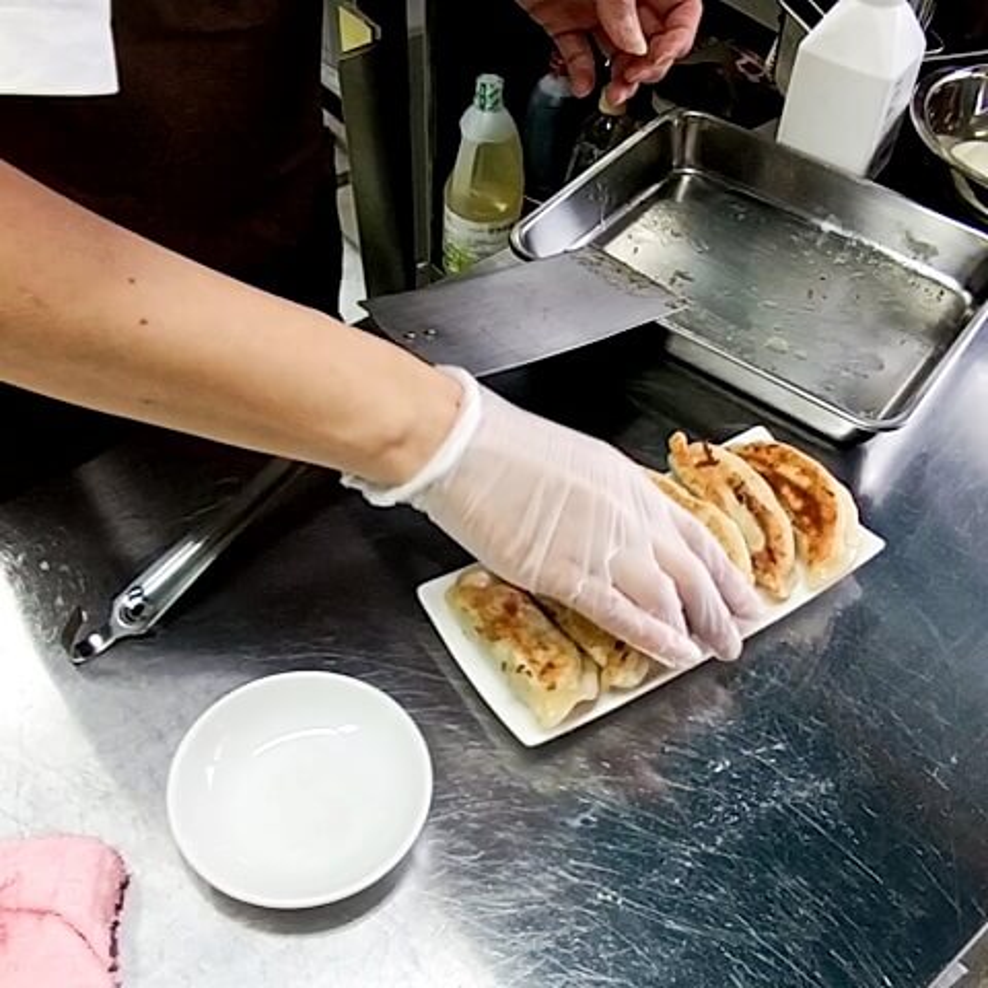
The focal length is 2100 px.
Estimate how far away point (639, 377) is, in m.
1.084
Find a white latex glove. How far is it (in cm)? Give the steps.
Position in the image: (579, 530)
Edge pixels: (443, 447), (739, 637)
Span in pixels = sqrt((739 - 443)^2 + (637 - 447)^2) = 352 px
True span ≈ 15.3 cm
Distance from the camera = focal length * true span / span in pixels = 2100 * 15.3 / 352 = 91.3 cm
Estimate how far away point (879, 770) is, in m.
0.913
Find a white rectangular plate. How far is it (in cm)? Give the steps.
Position in the image: (608, 700)
Edge pixels: (472, 680), (884, 544)
Span in pixels = sqrt((884 - 472)^2 + (680 - 544)^2) = 434 px
True span ≈ 19.2 cm
Distance from the camera = focal length * true span / span in pixels = 2100 * 19.2 / 434 = 92.9 cm
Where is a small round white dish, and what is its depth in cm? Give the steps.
Position in the image: (299, 789)
Edge pixels: (171, 826), (427, 752)
Span in pixels = sqrt((427 - 171)^2 + (826 - 752)^2) = 266 px
True span ≈ 11.2 cm
Distance from the camera = focal length * true span / span in pixels = 2100 * 11.2 / 266 = 88.4 cm
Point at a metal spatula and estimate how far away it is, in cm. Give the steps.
Position in the image: (523, 311)
Edge pixels: (383, 328), (680, 299)
Span in pixels = sqrt((680 - 383)^2 + (328 - 299)^2) = 298 px
True span ≈ 14.6 cm
Distance from the camera = focal length * true span / span in pixels = 2100 * 14.6 / 298 = 102.9 cm
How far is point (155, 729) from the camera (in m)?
0.907
